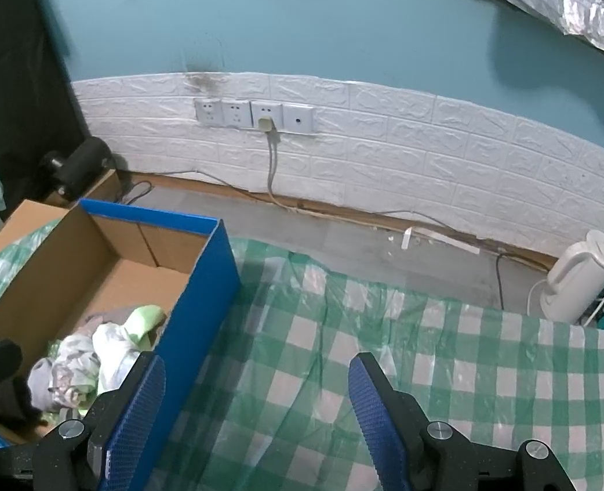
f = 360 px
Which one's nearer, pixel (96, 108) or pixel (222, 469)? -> pixel (222, 469)
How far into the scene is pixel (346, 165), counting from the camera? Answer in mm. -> 935
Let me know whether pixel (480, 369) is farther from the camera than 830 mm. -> No.
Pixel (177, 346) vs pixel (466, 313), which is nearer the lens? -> pixel (177, 346)
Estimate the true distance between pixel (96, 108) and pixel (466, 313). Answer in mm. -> 1214
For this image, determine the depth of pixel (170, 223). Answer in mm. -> 383
